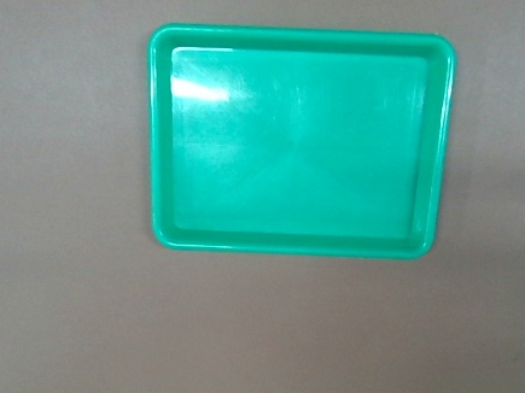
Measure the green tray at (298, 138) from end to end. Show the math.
Actual size ≈ 33.5 cm
Opposite edges: (151, 135), (444, 147)
Size in the image = √((444 − 151)² + (147 − 135)²) = 293 px
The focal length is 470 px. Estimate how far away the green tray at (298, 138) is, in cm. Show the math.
Distance from the camera = focal length × actual size / size in the image = 470 × 33.5 / 293 = 53.7 cm
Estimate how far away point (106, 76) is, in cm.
53.6
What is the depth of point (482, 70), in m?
0.534
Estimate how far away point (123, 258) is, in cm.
59.4
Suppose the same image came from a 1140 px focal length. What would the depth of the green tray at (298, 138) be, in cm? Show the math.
Distance from the camera = focal length × actual size / size in the image = 1140 × 33.5 / 293 = 130.3 cm
